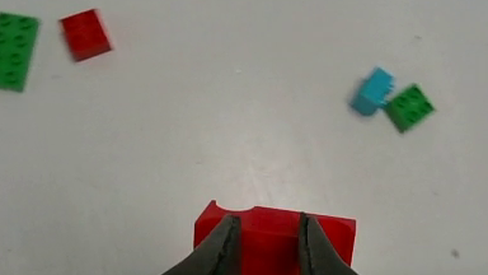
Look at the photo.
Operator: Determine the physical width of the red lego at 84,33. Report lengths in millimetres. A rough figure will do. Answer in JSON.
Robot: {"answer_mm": 30}
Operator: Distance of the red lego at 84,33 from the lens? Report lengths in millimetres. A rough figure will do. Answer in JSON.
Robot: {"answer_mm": 408}
